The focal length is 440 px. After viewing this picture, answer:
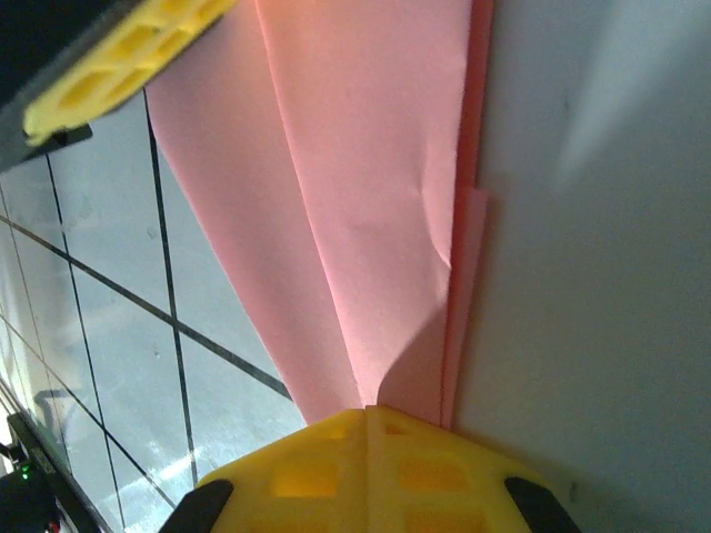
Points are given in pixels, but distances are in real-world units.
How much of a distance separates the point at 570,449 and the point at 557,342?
0.018 meters

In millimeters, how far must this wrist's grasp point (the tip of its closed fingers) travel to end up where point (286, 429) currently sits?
35

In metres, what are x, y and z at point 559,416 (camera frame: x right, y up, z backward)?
(0.032, -0.023, -0.067)

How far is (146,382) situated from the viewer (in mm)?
182

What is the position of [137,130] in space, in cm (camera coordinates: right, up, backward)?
(-6.7, 4.3, -13.3)

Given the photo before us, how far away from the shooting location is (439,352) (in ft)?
0.257

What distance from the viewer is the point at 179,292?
14.1cm

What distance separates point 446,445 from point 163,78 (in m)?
0.113

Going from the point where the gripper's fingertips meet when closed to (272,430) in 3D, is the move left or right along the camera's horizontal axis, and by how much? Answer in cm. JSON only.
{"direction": "left", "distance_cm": 2.6}

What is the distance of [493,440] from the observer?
0.076 m

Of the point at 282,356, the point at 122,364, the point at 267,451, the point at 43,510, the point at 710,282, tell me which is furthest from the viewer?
the point at 43,510

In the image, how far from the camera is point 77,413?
0.276 m

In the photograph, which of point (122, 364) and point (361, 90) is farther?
point (122, 364)

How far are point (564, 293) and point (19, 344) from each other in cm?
41.8

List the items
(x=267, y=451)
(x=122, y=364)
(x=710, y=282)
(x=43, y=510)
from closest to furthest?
(x=710, y=282) → (x=267, y=451) → (x=122, y=364) → (x=43, y=510)

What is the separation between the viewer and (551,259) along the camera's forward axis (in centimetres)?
6.2

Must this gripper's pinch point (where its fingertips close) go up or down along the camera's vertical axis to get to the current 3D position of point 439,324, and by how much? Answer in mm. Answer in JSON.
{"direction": "up", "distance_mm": 25}

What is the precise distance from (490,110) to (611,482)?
0.058 meters

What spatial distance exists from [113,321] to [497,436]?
0.172 metres

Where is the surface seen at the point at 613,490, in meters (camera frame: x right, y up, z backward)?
(0.038, -0.033, -0.065)

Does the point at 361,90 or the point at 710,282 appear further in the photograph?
the point at 361,90

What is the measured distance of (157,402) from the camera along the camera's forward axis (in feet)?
0.587

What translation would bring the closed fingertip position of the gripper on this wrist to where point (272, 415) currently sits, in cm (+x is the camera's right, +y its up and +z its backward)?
(-2.5, -0.6, -3.0)

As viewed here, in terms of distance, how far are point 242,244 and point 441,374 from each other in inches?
2.37

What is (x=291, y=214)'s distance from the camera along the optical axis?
96mm

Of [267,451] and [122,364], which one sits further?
[122,364]

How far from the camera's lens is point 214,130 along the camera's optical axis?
0.350 ft
